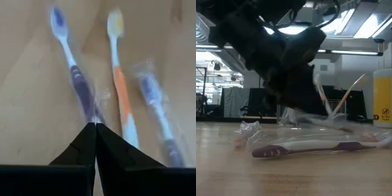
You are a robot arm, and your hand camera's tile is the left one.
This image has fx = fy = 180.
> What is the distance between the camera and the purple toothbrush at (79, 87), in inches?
About 6.2 in from the camera.
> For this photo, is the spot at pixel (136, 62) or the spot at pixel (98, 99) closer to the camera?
The spot at pixel (98, 99) is nearer the lens.
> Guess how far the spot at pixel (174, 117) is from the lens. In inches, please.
Maybe 7.3 in.
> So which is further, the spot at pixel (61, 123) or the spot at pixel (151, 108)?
The spot at pixel (151, 108) is farther.
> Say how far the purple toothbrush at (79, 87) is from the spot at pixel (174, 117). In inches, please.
Around 4.0 in, point to point.
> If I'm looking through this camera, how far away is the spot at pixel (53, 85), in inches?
About 5.9 in from the camera.
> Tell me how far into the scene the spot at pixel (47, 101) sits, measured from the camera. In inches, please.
Close to 5.6 in.
